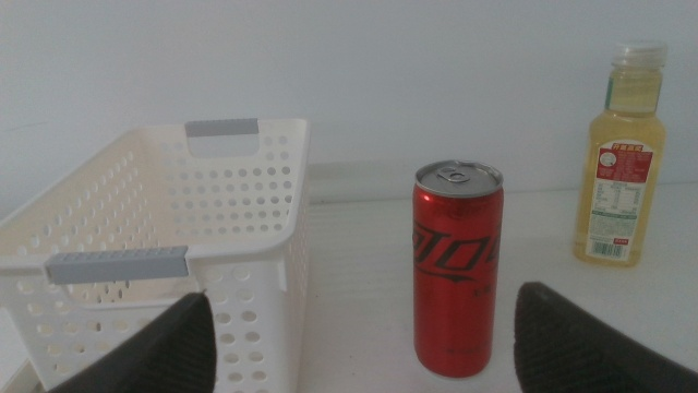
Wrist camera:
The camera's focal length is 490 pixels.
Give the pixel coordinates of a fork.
fork not visible
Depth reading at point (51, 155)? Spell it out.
five hundred ninety-nine millimetres
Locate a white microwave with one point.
can't see any white microwave
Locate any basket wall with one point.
(252, 262)
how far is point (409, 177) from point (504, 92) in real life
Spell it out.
one hundred fifty-three millimetres
